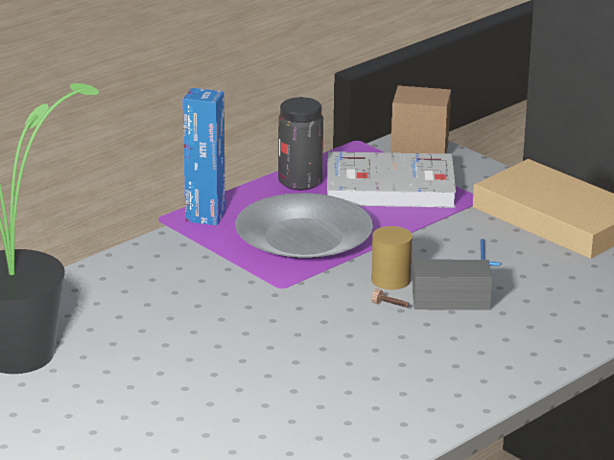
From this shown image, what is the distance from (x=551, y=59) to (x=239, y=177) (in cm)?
146.7

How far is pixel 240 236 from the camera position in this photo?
8.534 ft

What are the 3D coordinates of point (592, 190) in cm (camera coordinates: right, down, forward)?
(39.8, -5.6, 270.5)

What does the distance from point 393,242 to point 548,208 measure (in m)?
0.272

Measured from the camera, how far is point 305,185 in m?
2.763

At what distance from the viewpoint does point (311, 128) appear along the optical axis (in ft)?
8.936

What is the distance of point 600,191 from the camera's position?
2.703m

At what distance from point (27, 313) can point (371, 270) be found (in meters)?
0.489

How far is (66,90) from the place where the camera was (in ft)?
16.039

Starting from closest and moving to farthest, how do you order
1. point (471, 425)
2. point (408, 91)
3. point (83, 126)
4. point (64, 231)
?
point (471, 425) → point (408, 91) → point (64, 231) → point (83, 126)

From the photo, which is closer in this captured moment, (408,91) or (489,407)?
(489,407)

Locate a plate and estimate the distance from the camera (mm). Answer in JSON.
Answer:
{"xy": [303, 225], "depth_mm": 2669}

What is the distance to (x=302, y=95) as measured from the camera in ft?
16.002

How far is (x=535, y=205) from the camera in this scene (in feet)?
8.734

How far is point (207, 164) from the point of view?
2.633m

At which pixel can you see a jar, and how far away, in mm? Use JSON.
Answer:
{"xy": [300, 143], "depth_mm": 2730}

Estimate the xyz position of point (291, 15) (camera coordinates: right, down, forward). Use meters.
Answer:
(-0.044, -0.591, 5.349)

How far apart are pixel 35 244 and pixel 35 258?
1.830 m

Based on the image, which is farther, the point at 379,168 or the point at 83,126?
the point at 83,126
